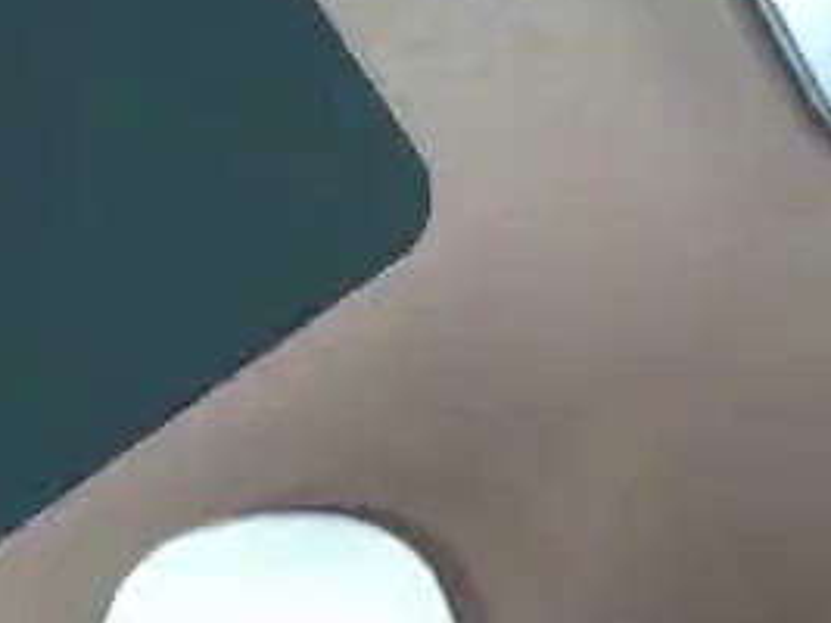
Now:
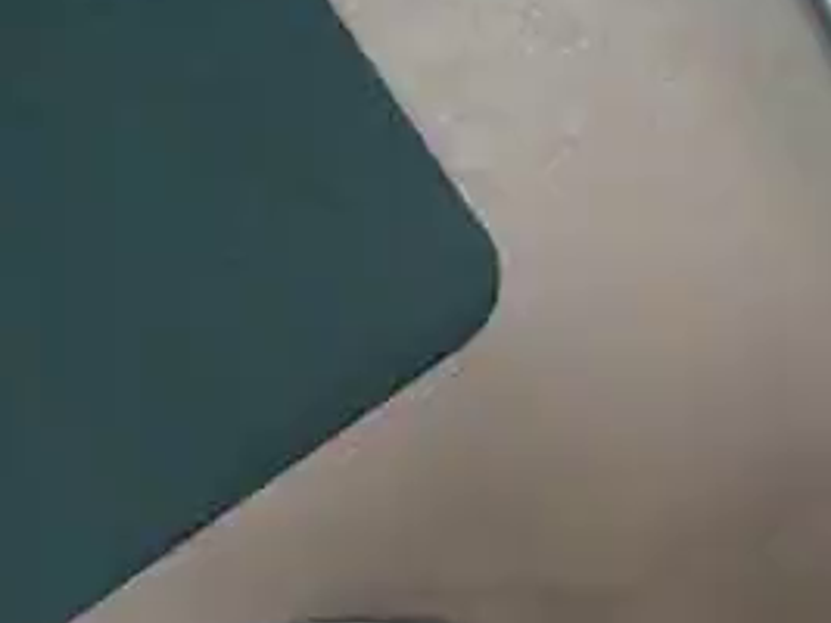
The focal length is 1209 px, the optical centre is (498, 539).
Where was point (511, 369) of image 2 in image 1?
[442, 280]
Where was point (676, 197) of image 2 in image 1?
[592, 122]
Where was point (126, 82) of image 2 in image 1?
[77, 6]
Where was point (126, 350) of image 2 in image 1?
[82, 261]
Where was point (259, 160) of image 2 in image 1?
[206, 82]
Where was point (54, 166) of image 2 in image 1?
[11, 85]
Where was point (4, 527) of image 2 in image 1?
out of view
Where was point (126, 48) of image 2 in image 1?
out of view
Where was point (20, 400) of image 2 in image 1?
out of view
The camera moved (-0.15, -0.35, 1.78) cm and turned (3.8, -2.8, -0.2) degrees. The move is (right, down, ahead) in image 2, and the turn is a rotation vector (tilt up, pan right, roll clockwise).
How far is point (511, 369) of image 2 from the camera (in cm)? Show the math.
In image 1: (442, 280)
Lens distortion: small
Corrected for the turn = (442, 280) rotated by (-3.8, 2.8, 0.2) degrees = (502, 363)
Parallax in x = 502 − 511 = -9 px, too small to triangulate
Estimated depth ≈ 17.1 cm
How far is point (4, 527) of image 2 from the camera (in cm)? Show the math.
In image 1: out of view, so can't triangulate
Estimated depth ≈ 18.1 cm
